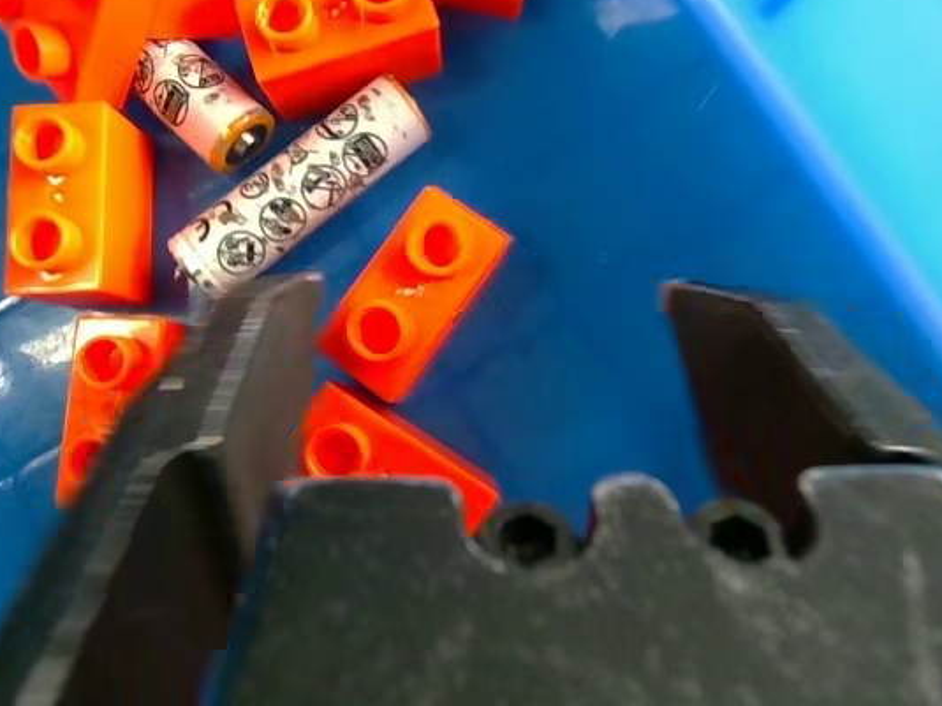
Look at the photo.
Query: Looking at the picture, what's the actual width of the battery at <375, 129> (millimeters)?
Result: Probably around 14 mm.
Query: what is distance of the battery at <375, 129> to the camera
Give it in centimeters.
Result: About 12.0 cm from the camera.
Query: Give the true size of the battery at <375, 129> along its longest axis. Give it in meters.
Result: Approximately 0.049 m.
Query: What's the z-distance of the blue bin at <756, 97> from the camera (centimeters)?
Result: Roughly 12.7 cm from the viewpoint.
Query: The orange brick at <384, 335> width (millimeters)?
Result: roughly 17 mm
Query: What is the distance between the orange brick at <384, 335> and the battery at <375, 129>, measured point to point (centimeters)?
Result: My estimate is 3.6 cm.
